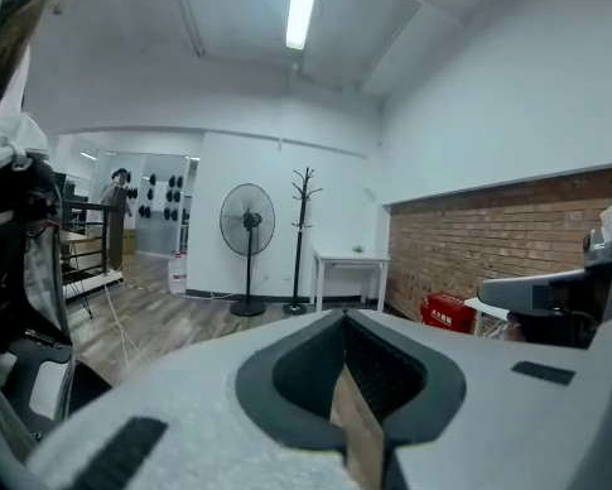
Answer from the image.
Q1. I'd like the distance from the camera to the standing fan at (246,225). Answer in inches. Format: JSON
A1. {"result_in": 84.0}

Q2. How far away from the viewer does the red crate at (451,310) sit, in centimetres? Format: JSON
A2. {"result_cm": 119.0}

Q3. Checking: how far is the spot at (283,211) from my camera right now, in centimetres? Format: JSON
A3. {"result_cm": 241.4}

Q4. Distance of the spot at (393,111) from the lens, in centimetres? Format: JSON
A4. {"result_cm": 209.0}

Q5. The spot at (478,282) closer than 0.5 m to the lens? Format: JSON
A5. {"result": false}

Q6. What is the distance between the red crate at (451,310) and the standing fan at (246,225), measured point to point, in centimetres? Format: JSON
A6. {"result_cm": 212.4}

